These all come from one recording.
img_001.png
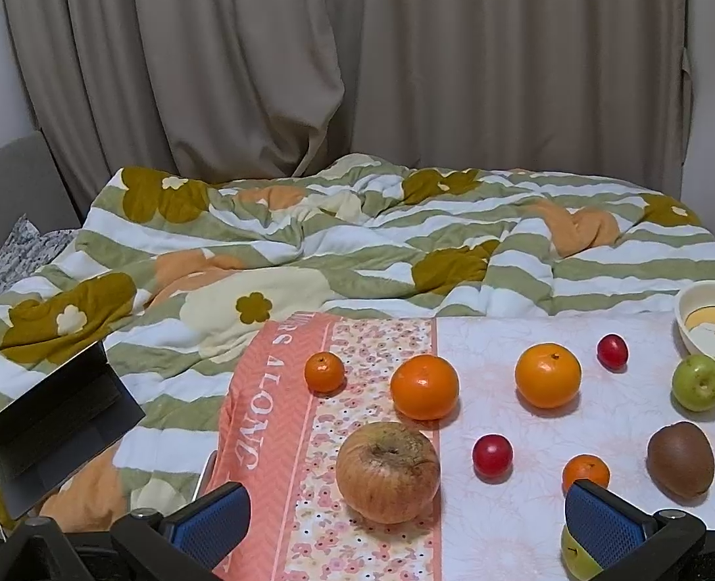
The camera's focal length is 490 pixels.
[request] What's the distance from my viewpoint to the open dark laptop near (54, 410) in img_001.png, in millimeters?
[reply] approximately 737 mm
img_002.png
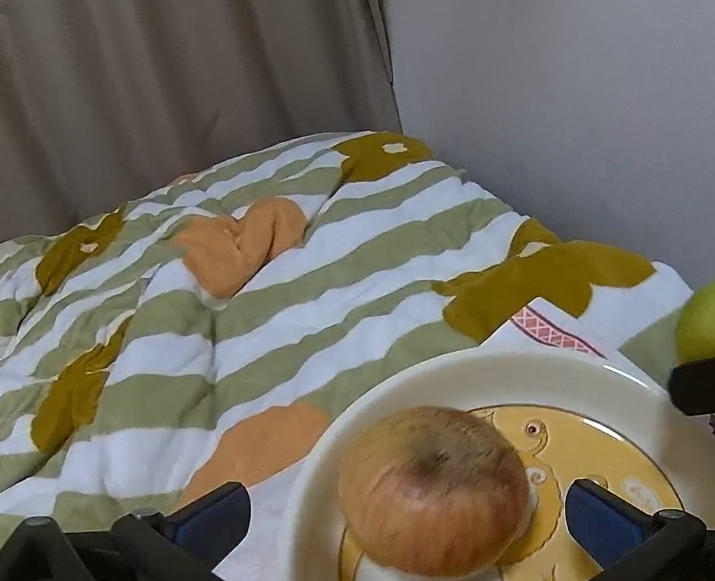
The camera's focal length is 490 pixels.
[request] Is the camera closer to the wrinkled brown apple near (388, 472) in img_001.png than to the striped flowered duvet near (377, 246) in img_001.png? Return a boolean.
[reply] true
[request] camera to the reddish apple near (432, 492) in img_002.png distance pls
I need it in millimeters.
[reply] approximately 151 mm
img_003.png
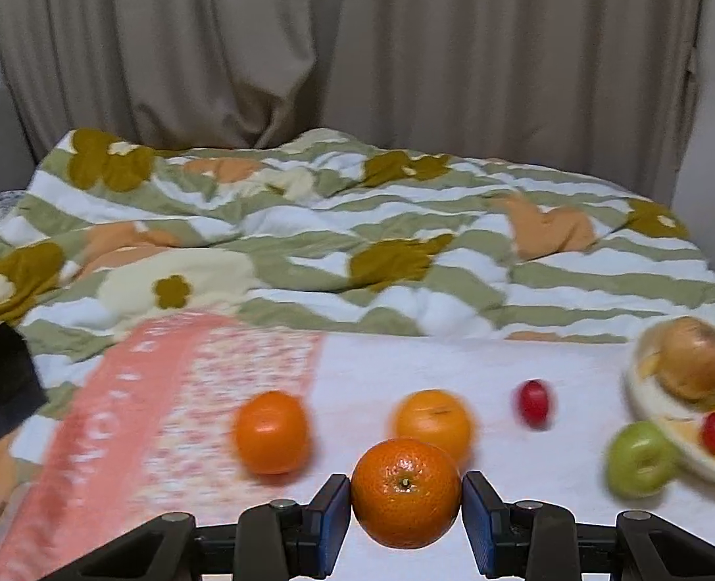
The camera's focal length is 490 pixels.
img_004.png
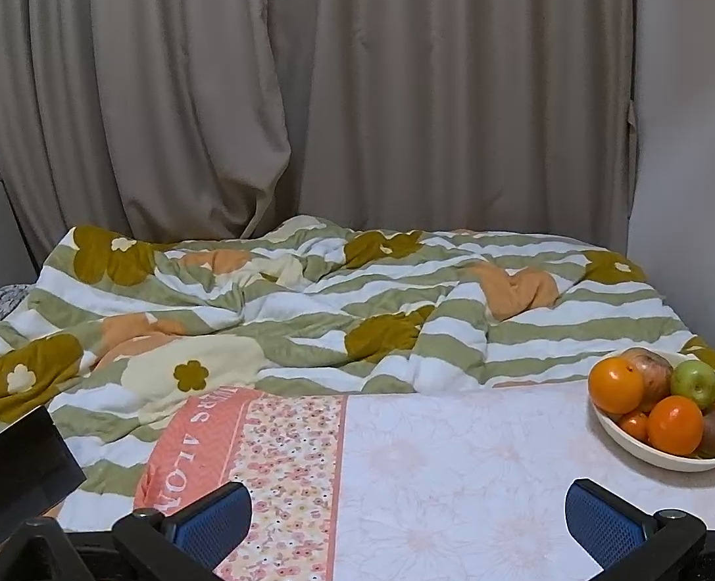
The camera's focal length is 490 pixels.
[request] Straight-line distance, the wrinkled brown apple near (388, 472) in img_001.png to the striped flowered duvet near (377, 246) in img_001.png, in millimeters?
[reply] approximately 774 mm
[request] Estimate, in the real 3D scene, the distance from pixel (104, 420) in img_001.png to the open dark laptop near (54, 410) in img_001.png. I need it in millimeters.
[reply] approximately 113 mm
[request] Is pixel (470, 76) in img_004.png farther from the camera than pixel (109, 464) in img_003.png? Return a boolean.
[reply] true
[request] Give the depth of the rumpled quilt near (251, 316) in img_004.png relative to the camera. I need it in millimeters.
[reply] approximately 1097 mm
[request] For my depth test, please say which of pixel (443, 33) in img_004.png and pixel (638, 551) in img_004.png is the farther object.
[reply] pixel (443, 33) in img_004.png
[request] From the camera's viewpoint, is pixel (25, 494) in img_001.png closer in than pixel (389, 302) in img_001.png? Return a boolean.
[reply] true
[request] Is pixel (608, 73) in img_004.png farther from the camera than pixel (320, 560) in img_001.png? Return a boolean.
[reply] true
